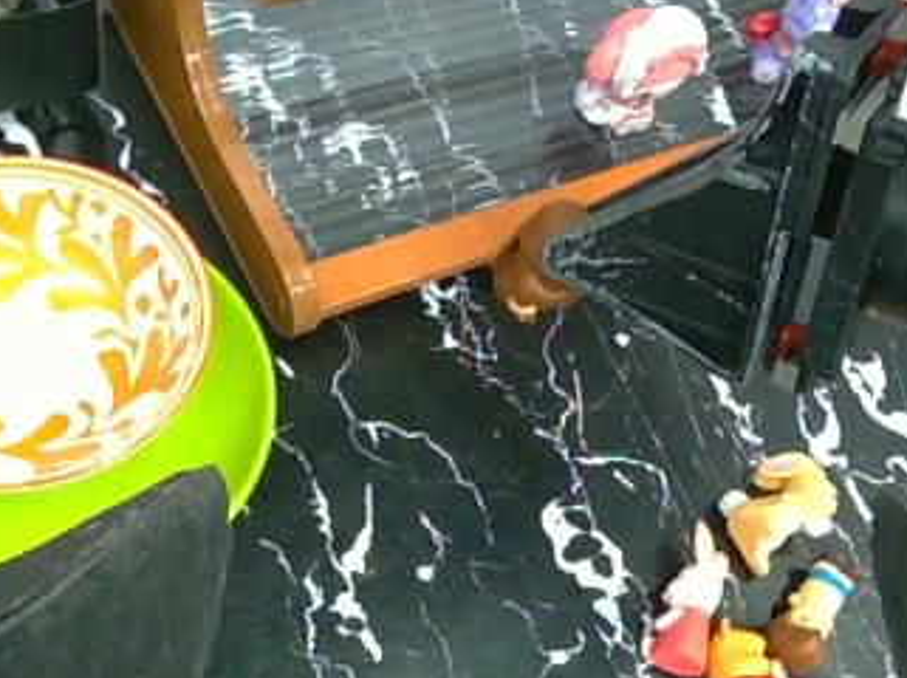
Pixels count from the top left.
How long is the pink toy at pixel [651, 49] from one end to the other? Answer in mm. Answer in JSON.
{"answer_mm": 65}
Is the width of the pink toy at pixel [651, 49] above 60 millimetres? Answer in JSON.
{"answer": false}
